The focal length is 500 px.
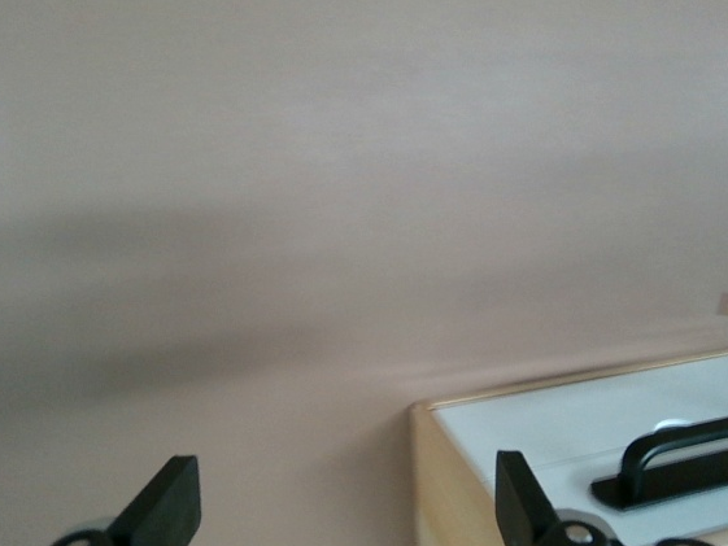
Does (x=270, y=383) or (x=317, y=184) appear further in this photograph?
(x=270, y=383)

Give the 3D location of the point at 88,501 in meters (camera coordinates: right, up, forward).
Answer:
(-0.210, -0.174, 0.388)

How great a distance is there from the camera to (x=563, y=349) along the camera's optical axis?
0.453 m

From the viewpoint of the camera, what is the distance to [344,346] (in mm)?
405

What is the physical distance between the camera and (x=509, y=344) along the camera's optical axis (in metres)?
0.439

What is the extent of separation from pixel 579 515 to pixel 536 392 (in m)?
0.156

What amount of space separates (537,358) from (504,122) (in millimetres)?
209

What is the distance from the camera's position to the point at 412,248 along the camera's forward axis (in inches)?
15.71

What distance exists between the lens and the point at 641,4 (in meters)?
0.395

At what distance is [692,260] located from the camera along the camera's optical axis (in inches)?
18.21

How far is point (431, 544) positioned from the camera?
0.418 m

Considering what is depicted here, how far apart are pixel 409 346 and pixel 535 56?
0.826ft

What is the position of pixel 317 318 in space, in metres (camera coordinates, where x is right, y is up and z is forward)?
(-0.036, -0.035, 0.395)

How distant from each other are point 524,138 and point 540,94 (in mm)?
36

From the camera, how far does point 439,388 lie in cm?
43.3

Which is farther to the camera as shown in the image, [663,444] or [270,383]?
[270,383]

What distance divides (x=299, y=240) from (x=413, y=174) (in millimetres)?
101

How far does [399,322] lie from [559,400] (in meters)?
0.153

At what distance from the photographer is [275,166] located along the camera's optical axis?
363mm

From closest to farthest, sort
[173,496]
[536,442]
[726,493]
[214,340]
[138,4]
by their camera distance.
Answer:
[173,496] < [726,493] < [138,4] < [536,442] < [214,340]

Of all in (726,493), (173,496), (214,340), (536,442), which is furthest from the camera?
(214,340)

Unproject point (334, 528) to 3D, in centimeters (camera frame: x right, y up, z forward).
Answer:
(-2.6, -22.5, 44.1)

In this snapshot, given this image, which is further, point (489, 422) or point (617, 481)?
point (489, 422)
